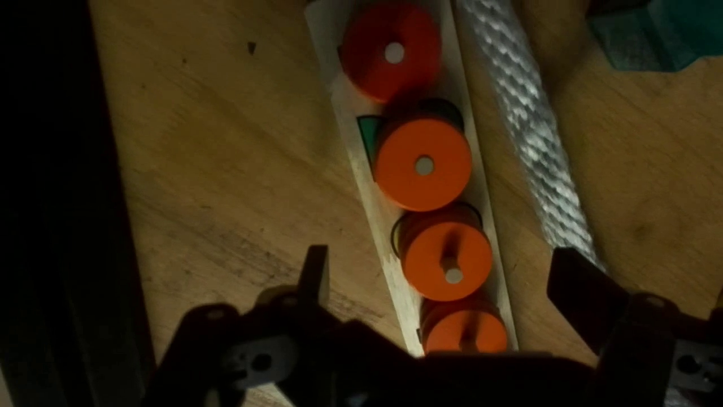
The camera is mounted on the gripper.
Query: What's the depth of pixel <628, 113> in this frame (millimeters)?
Result: around 182 millimetres
Query: Distance of the pale wooden peg board located at <370, 195> from the lens (millimeters)?
Result: around 177 millimetres
Query: From the camera's point of view, is pixel <133, 377> more than 80 millimetres away?
Result: yes
Query: please estimate depth for pixel <373, 198>
In millimeters, please.
Result: around 178 millimetres
Query: is pixel <272, 22> closer than 70 millimetres to the camera
Result: no
Query: Measure the straight-line distance from pixel <420, 340> to pixel <133, 377>. In millimeters, please.
Result: around 142 millimetres
Query: Distance of pixel <628, 113> relative to the pale wooden peg board located at <370, 195> (millimeters)?
Result: around 119 millimetres
Query: Estimate how far from the lens pixel <113, 117> is. In millimeters, please.
Result: around 174 millimetres
